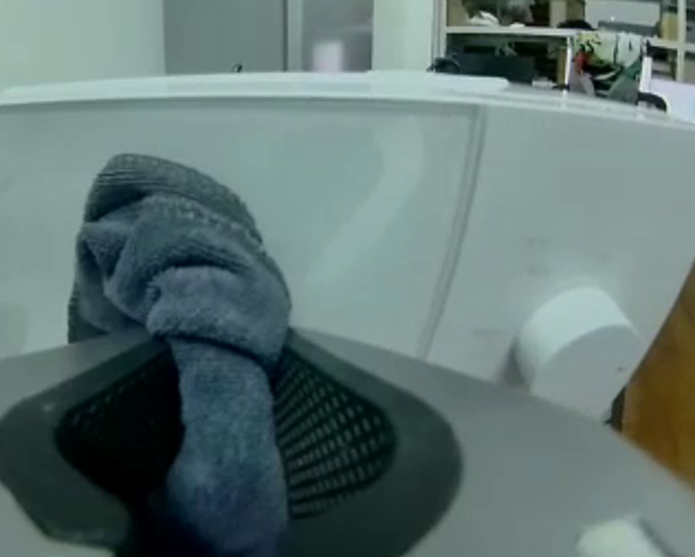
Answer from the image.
> Give the depth of the surface at column 498, row 12 relative to the camera. Report lengths in cm.
As far as I can tell, the surface at column 498, row 12 is 256.4cm from the camera.
> The surface at column 161, row 23 is less than 31cm from camera, true? (Y/N)
N.
> Is the surface at column 282, row 36 located more distant from the camera compared to the surface at column 223, row 320? (Y/N)
Y.
> Which is farther away in this picture, the surface at column 139, row 291 or the surface at column 80, row 78?
From the camera's viewpoint, the farther of the surface at column 139, row 291 and the surface at column 80, row 78 is the surface at column 80, row 78.
> Quick one: depth of the surface at column 133, row 25? Report lengths in cm.
From the viewpoint of this photo, the surface at column 133, row 25 is 70.6cm away.
> How far is the surface at column 498, row 12 located from the surface at column 223, row 320? Report lengths in cm.
From the surface at column 498, row 12 to the surface at column 223, row 320 it is 381.0cm.
> I want to know how far the surface at column 282, row 36 is from the surface at column 80, row 78. Report lengths in cm.
The actual distance between the surface at column 282, row 36 and the surface at column 80, row 78 is close to 68.7cm.
